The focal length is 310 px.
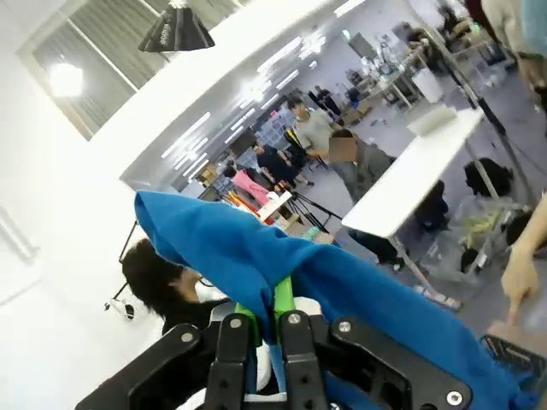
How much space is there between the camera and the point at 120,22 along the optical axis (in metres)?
3.435

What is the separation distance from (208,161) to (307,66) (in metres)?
2.796

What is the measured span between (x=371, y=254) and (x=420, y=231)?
60.4 cm

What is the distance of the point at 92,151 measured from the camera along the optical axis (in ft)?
11.826

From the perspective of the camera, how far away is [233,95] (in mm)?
4896

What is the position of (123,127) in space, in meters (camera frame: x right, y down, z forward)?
(-1.978, -1.147, 3.669)

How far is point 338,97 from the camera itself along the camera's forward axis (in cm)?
603.9

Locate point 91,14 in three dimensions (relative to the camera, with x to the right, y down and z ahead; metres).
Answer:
(-2.659, -2.940, 3.296)

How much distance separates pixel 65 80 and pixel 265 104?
432.3 cm

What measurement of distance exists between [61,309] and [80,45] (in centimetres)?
377.3

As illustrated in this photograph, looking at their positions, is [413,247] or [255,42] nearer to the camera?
[413,247]

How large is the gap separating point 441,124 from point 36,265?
5.068m

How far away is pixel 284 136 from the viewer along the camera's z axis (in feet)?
20.735

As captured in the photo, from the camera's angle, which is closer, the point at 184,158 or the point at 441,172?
the point at 441,172

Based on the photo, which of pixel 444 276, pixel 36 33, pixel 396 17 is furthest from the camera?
pixel 396 17

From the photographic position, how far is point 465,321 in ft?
5.375

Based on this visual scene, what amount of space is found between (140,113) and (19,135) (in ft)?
6.376

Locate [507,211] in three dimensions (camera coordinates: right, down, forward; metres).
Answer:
(1.710, -0.023, 1.815)

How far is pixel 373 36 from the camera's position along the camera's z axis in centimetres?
532.4

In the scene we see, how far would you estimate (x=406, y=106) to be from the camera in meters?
5.502

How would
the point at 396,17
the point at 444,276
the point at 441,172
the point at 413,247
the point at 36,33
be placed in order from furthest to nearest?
the point at 396,17
the point at 36,33
the point at 413,247
the point at 444,276
the point at 441,172

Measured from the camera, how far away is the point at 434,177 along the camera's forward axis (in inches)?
62.14

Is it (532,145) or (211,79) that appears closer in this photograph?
(532,145)
